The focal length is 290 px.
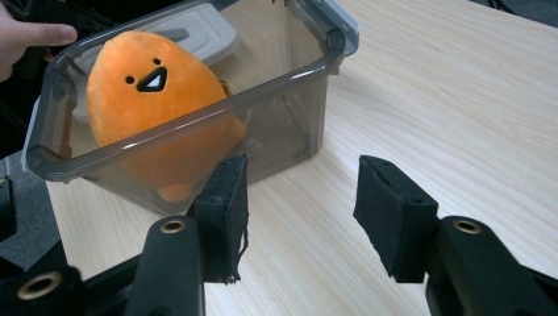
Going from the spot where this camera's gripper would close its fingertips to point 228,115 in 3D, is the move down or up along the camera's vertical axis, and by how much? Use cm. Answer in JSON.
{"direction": "up", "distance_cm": 3.5}

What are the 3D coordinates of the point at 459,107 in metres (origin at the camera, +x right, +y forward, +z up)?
(0.196, 0.306, 0.054)

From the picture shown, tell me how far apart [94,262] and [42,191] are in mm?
1215

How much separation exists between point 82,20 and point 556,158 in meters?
0.500

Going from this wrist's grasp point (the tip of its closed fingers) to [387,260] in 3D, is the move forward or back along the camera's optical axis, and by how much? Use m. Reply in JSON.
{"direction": "back", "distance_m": 0.032}

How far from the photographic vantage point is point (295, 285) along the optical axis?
0.238 meters

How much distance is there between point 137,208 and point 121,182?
95 millimetres

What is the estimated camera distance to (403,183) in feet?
0.261

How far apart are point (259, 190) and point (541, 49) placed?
1.196 feet

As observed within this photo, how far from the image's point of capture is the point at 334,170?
29.1cm

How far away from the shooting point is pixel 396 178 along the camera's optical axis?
0.272 ft

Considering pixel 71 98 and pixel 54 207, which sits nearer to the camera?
pixel 71 98

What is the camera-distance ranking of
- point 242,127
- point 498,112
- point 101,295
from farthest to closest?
1. point 498,112
2. point 242,127
3. point 101,295

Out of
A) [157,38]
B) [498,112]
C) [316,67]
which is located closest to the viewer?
[316,67]

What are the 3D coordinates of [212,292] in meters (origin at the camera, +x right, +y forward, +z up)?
(-0.057, 0.246, -0.117)

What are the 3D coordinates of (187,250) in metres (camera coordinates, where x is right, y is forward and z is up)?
(-0.019, 0.060, -0.020)

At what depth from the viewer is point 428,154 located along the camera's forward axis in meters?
0.282

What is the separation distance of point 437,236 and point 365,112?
0.272 meters

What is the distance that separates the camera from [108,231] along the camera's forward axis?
11.64 inches

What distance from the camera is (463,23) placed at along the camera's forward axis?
1.247 feet

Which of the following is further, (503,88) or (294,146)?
(503,88)

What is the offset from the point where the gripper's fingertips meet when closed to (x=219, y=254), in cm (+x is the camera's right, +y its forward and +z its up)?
(-2.4, -3.8, -1.9)

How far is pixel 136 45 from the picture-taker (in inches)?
8.90

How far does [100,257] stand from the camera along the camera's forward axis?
0.921 feet

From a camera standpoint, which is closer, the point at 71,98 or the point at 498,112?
the point at 71,98

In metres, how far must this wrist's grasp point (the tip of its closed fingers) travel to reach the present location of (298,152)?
0.167

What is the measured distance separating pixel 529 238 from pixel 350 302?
0.152 m
